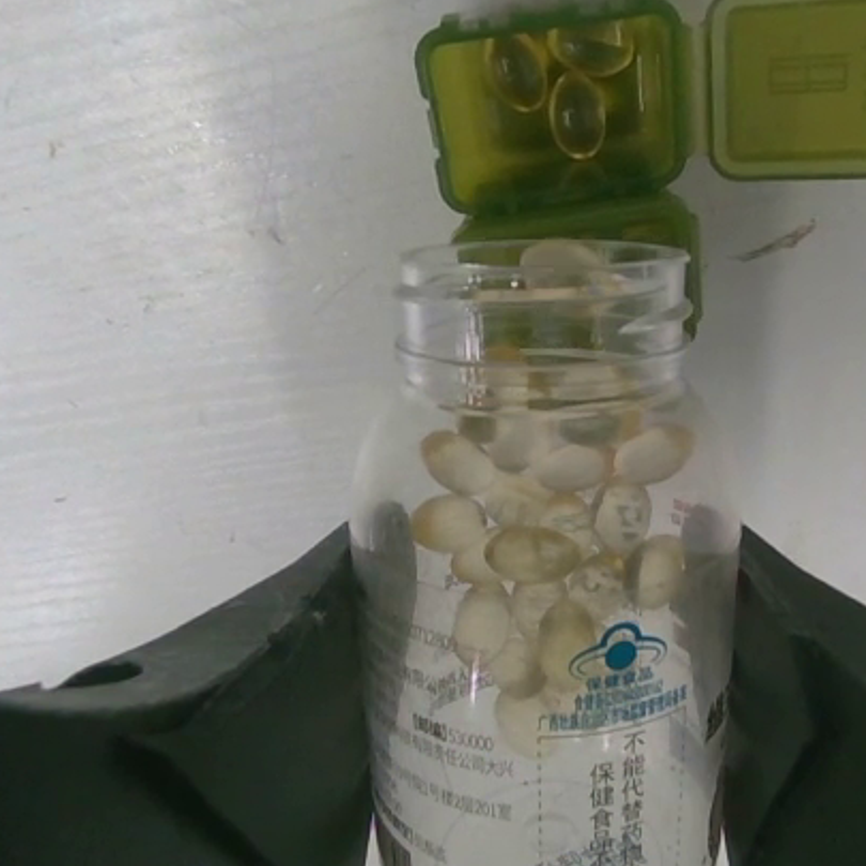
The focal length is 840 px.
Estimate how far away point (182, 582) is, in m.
0.199
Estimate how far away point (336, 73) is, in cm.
14.2
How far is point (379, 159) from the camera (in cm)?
15.0
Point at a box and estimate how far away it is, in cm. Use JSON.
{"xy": [443, 131], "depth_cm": 12.9}
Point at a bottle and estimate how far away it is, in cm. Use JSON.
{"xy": [544, 796], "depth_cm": 9.6}
